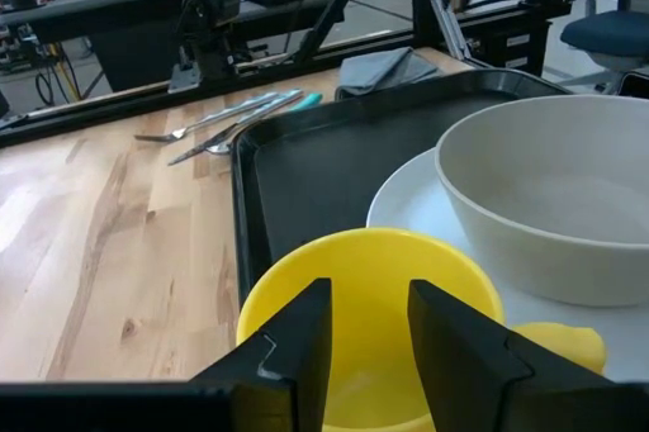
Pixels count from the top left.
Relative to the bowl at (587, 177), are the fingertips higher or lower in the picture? The fingertips are lower in the picture.
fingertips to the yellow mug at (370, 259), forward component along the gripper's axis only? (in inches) About 2.8 in.
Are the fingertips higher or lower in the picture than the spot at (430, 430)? In the picture, the fingertips appear higher than the spot at (430, 430).
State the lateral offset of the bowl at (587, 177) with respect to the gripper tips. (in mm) About 174 mm right, I think.
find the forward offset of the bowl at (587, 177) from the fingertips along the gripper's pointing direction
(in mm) 194 mm ahead.
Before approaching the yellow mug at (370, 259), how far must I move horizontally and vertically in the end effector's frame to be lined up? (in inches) You'd move 0.3 in right and 0.9 in down.
